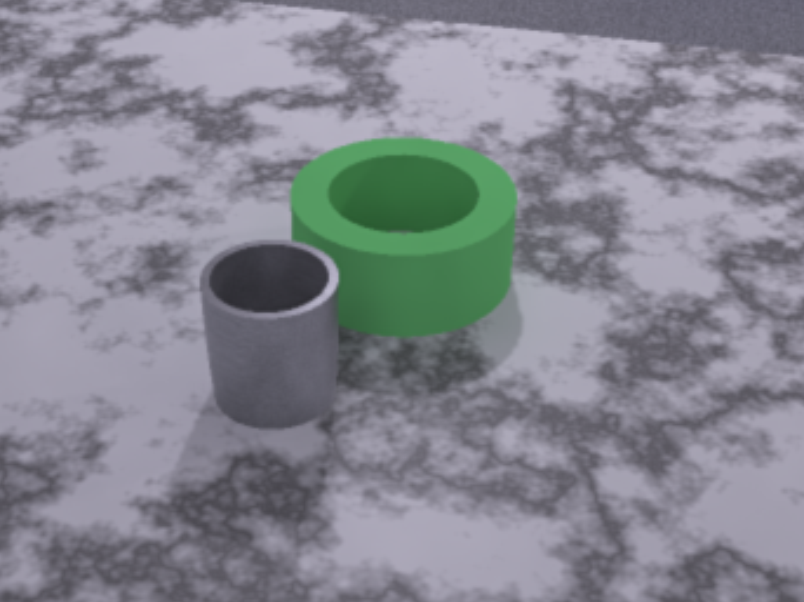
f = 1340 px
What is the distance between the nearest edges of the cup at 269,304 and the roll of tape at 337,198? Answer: Roughly 2.7 cm
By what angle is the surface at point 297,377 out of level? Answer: Roughly 88 deg
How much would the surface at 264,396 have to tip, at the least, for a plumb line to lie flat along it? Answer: Roughly 3 deg
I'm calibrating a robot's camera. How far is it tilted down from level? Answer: Roughly 36 deg
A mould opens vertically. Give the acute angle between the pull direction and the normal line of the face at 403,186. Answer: Roughly 90 deg
